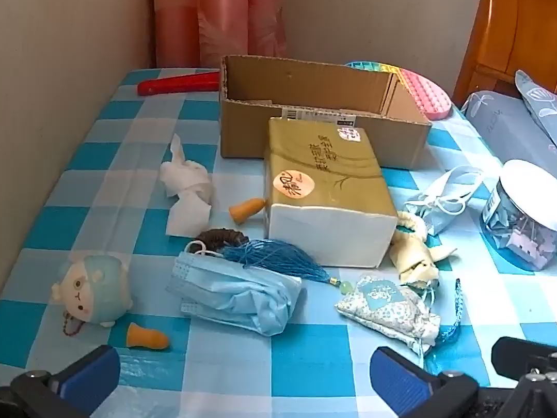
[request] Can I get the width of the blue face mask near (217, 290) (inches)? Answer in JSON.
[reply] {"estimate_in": 1.6}
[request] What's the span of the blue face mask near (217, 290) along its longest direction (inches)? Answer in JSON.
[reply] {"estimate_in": 3.2}
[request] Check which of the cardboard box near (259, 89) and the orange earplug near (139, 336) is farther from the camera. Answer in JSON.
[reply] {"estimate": "cardboard box"}
